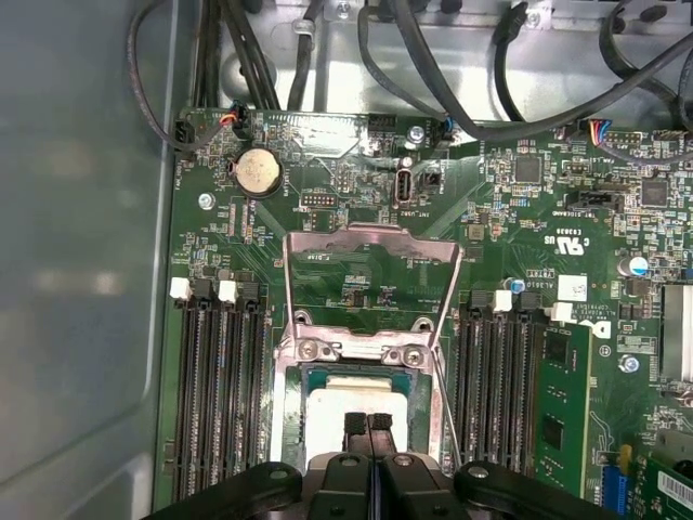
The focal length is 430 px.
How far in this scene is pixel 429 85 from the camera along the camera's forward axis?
0.508 feet

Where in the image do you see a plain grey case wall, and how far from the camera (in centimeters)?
[76, 270], 13.5 centimeters

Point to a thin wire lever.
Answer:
(443, 392)

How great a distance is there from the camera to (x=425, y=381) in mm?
191

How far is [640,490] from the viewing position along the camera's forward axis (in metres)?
0.171

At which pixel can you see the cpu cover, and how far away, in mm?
(367, 245), 195 mm

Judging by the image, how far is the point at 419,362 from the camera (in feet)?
0.616

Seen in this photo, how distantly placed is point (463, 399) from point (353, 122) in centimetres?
13.4

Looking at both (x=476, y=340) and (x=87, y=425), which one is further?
(x=476, y=340)

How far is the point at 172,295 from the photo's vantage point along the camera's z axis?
0.179 m

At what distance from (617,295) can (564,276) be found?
26mm

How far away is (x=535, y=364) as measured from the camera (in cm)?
18.6

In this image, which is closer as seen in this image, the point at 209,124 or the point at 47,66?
the point at 47,66

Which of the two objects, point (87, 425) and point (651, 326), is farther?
point (651, 326)

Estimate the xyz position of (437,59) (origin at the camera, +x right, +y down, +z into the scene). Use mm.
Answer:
(47, -102, 212)

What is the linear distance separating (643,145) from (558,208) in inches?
1.95

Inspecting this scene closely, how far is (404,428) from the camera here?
18.3 cm

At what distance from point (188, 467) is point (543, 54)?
258 millimetres

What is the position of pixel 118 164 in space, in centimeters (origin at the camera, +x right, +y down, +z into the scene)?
(-8.2, -3.7, 15.6)

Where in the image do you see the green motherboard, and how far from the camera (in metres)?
(520, 249), 0.194 metres

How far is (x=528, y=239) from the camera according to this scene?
19.4cm
